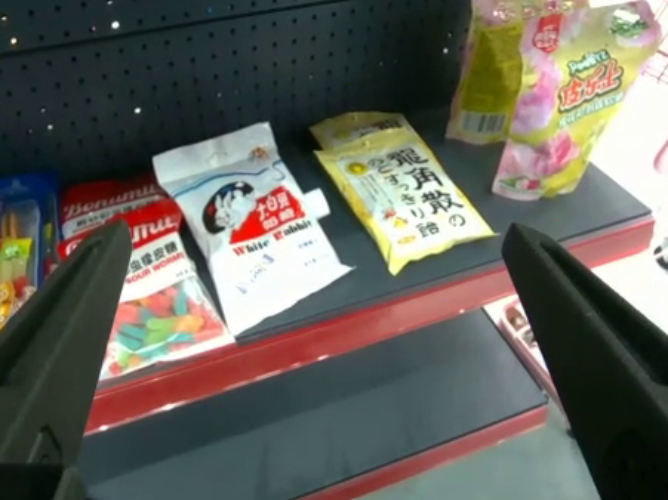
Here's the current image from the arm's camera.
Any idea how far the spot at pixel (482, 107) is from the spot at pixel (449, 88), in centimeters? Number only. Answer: 9.8
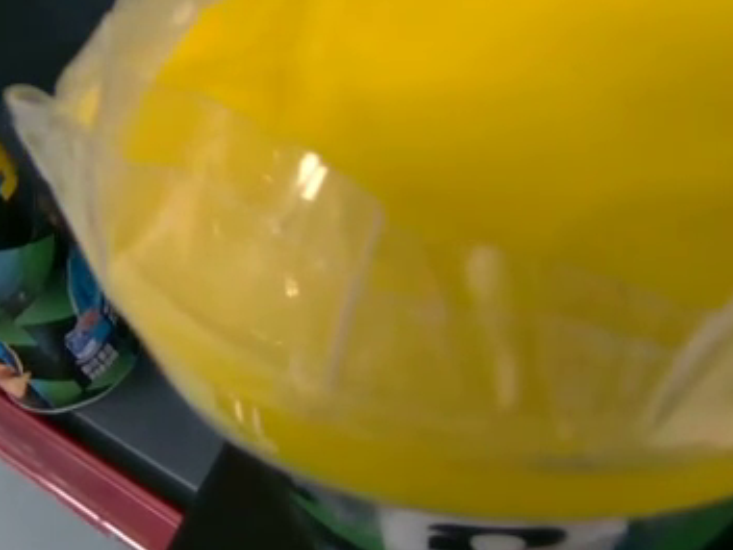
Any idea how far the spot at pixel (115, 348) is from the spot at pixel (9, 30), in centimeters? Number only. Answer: 33.4
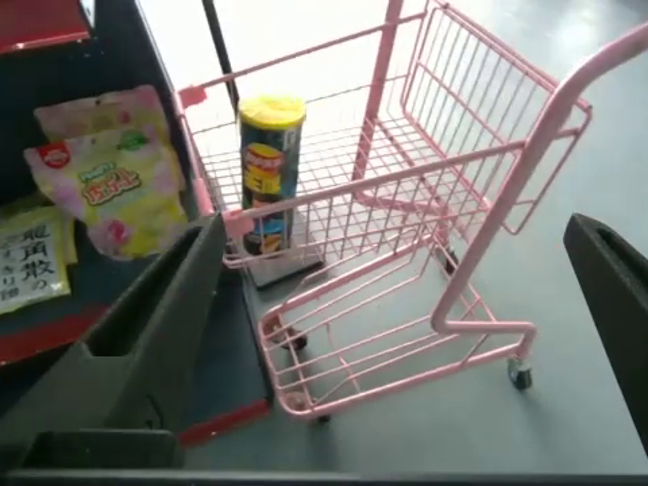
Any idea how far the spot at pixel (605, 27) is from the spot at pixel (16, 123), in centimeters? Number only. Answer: 298.2
